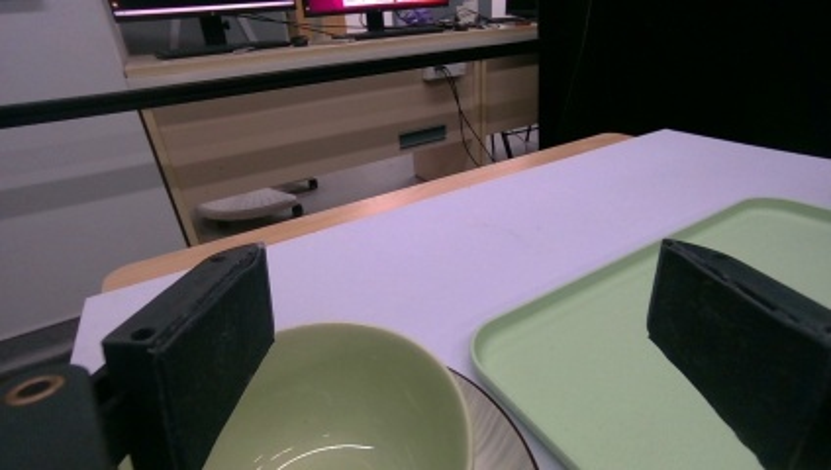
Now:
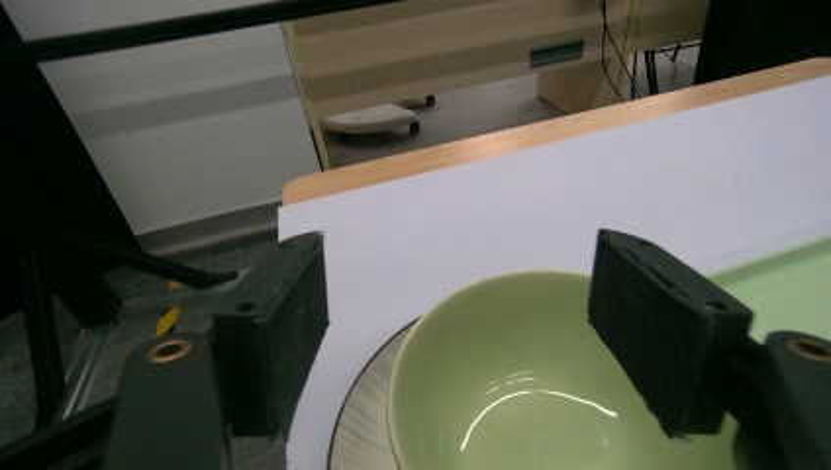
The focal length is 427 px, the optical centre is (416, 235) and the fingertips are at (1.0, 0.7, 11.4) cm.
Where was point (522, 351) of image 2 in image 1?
[311, 411]
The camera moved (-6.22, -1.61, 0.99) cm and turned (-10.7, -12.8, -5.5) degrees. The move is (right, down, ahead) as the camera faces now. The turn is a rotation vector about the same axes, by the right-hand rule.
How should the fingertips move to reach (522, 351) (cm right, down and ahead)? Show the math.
Same point in image 1: (311, 411)
Lens distortion: small
With the camera's turn undone = (311, 411) rotated by (10.7, 12.8, 5.5) degrees = (400, 314)
Parallax in x = 400 - 522 = -122 px
Pixels from centre = 400 - 416 = -16 px
Depth = (focal length × move right - pixels from centre × move ahead) / parallax = (427 × (-6.22) - (-16) × 0.99) / (-122) = (-2655.94 - (-15.84)) / (-122) = -2640.1 / (-122) = 21.6 cm
Right of the camera = (x - centre x) × depth / focal length = (522 - 416) × 21.6 / 427 = 5.4 cm
Down from the camera = (y - centre y) × depth / focal length = (351 - 235) × 21.6 / 427 = 5.9 cm
From the fingertips = (right, down, depth) - fingertips = (5.4, 5.9, 21.6) - (1.0, 0.7, 11.4) = (4.4, 5.2, 10.2) cm
Between the fingers? no
